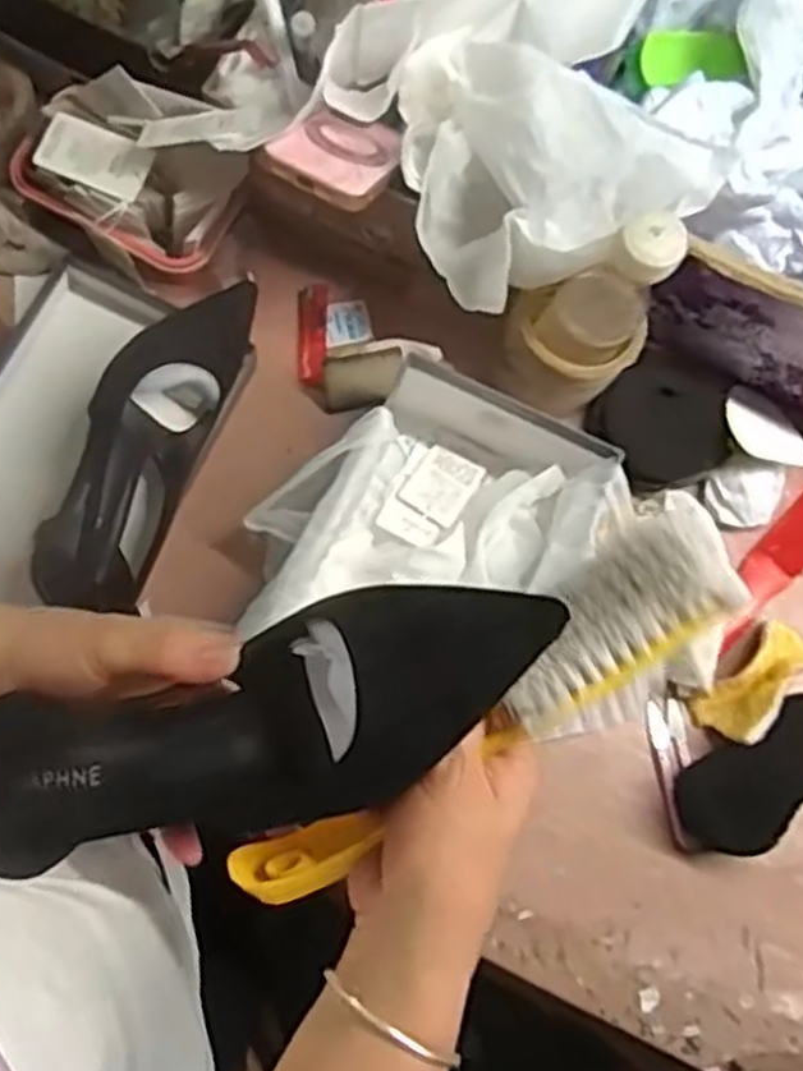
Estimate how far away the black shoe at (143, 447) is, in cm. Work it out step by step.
Edge pixels: (242, 280), (86, 610)
Real size across the view ≈ 25.6 cm
Size in pixels = √((242 - 86)² + (610 - 280)²) = 365 px
Focal length ≈ 950 px
Distance = focal length × real size / size in pixels = 950 × 25.6 / 365 = 66.6 cm
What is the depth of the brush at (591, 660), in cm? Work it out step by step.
Edge pixels: (229, 870), (721, 540)
Real size across the view ≈ 23.6 cm
Size in pixels = √((721 - 229)² + (870 - 540)²) = 592 px
Distance = focal length × real size / size in pixels = 950 × 23.6 / 592 = 37.9 cm
